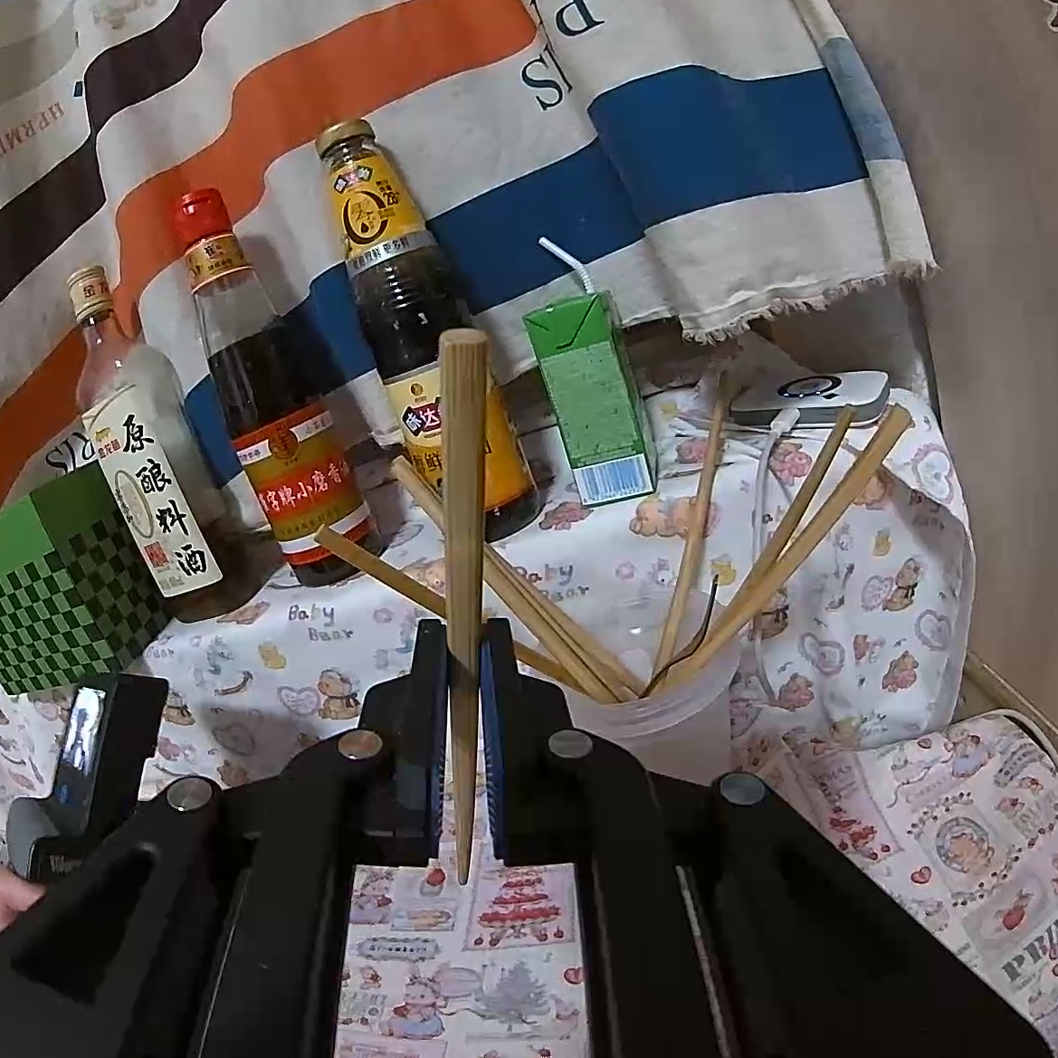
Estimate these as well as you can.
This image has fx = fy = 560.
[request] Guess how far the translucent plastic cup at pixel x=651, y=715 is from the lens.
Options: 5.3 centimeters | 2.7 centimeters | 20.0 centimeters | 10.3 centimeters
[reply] 20.0 centimeters
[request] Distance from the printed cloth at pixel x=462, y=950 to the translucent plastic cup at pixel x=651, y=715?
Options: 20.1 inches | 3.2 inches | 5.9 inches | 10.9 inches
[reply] 5.9 inches
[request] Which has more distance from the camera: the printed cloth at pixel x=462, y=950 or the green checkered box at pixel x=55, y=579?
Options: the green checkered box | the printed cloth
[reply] the green checkered box
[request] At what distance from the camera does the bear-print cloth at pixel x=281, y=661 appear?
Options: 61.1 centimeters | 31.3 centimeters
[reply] 31.3 centimeters
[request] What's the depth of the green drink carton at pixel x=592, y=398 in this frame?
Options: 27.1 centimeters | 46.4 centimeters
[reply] 27.1 centimeters
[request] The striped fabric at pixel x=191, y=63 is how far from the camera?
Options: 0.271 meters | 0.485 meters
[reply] 0.271 meters
